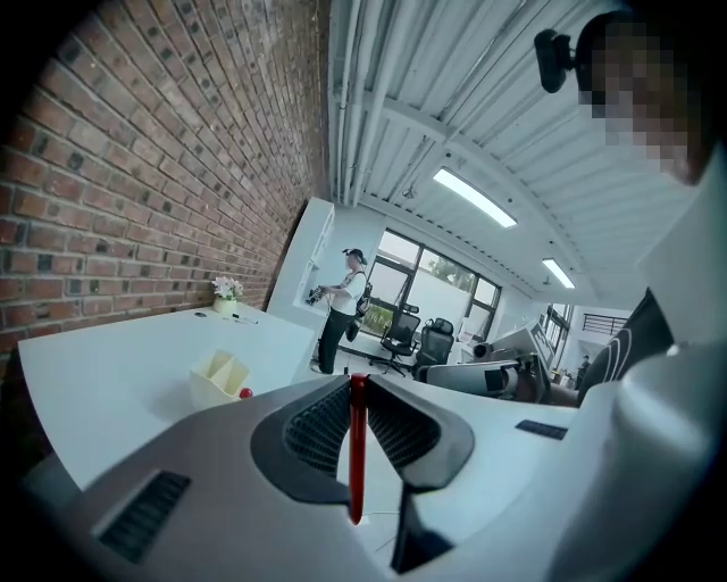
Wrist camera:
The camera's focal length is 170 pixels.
Compared with the pen holder at <219, 379>, is the spot at pixel <469, 206> closer to the camera?
No

Need the closer of the spot at pixel <464, 174> and the spot at pixel <442, 315> to the camera.
spot at pixel <464, 174>

Find the depth of the spot at pixel <400, 160>. Give it in metres. Digits only.
1.88

Which of these is closer to the viewer: the spot at pixel <337, 210> or the spot at pixel <452, 213>?
spot at pixel <452, 213>

What's the range from the camera to the spot at pixel <422, 296>, in metres? Digits only.
3.41

